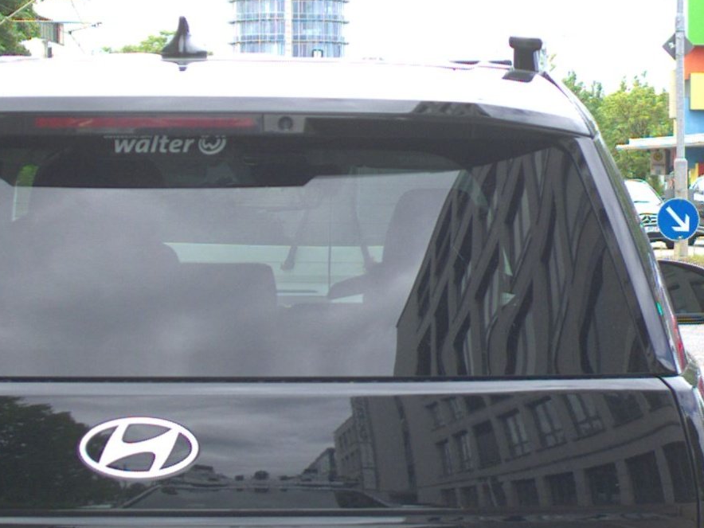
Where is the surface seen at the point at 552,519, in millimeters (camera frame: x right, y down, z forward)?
(277, 350, 3766)

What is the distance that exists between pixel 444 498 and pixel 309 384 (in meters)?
0.35

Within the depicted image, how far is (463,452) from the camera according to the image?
3662mm

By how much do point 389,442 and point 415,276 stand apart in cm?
24

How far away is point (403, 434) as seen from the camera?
3.75 metres

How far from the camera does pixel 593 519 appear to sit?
149 inches

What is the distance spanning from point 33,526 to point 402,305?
1.95ft

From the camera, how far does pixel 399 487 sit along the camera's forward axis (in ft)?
12.3

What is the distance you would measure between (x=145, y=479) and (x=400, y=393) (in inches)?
14.7

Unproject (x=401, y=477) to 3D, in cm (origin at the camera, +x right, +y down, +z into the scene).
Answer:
(7, 29, 376)

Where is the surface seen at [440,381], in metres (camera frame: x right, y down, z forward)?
(0.13, 0.17, 3.89)

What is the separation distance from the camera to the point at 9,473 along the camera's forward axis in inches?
150

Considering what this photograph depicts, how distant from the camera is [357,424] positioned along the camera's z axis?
149 inches

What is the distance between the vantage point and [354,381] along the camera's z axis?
12.7ft

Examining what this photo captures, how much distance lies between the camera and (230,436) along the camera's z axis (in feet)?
12.3

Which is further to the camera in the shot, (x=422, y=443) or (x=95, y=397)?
(x=95, y=397)

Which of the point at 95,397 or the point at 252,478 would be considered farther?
the point at 95,397

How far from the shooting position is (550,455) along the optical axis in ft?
12.4

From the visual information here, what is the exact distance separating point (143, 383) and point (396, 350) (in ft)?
1.24

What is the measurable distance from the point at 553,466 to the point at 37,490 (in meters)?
0.71
